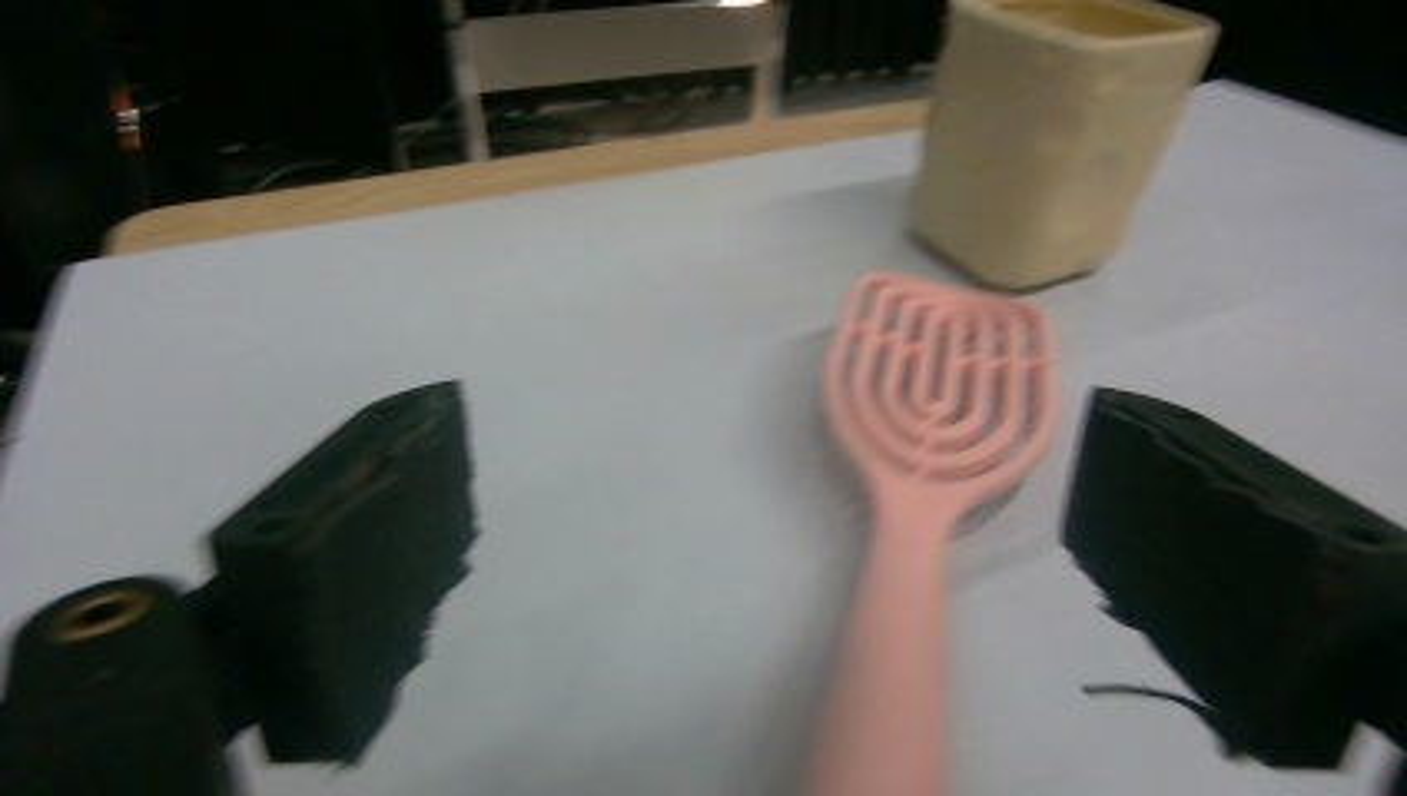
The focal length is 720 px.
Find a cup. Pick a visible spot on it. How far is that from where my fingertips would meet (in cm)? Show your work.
Where the fingertips would meet: at (764, 447), depth ≈ 11.4 cm
Cup: at (1066, 74), depth ≈ 26.7 cm
Forward = object depth - fingertip depth = 26.7 - 11.4 = 15.3 cm
Right of the fingertips ≈ 12.6 cm
Down from the fingertips ≈ -12.9 cm
Distance = sqrt(forward^2 + right^2 + down^2) = sqrt(15.3^2 + 12.6^2 + (-12.9)^2) = 23.6 cm
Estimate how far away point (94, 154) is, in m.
1.09
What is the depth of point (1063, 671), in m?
0.19
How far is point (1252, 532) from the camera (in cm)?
6.7
